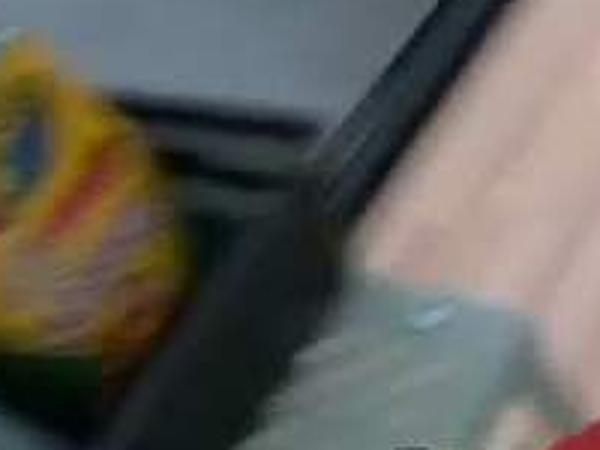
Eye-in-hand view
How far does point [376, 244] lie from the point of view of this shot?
about 0.527 m

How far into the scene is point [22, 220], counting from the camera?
about 0.281 m

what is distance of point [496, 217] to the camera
about 0.495 m

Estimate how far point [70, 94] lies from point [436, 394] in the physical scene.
about 0.134 m

